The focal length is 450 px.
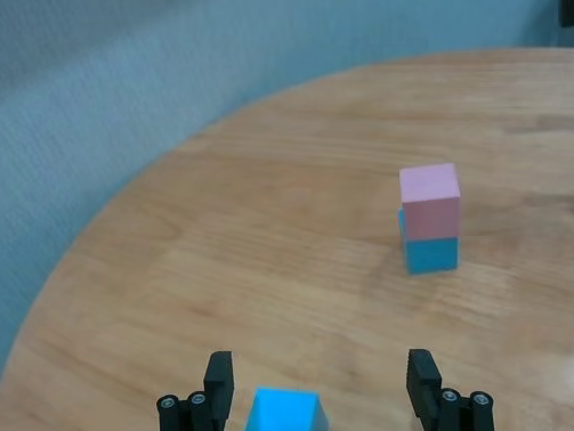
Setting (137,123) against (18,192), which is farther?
(137,123)

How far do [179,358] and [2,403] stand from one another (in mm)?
117

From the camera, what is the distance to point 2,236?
38.9cm

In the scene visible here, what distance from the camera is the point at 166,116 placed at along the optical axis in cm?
46.8

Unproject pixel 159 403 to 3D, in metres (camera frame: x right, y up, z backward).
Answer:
(-0.042, -0.061, -0.143)

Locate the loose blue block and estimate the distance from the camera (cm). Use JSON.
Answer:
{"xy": [282, 419], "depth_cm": 19.3}

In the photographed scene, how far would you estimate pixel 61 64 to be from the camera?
38.4cm

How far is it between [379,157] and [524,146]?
111 millimetres

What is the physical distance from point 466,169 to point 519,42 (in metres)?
0.889

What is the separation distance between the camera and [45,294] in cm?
34.9

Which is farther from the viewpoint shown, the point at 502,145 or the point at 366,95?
the point at 366,95

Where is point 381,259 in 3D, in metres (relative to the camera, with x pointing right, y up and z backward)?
(0.062, -0.029, -0.292)

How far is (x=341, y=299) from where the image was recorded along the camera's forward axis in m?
0.276

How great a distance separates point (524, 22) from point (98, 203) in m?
1.022

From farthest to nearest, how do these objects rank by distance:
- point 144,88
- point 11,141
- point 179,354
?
1. point 144,88
2. point 11,141
3. point 179,354

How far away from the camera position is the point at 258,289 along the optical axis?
0.298 meters

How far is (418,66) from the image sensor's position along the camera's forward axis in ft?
1.606

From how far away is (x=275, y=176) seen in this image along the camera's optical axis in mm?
396
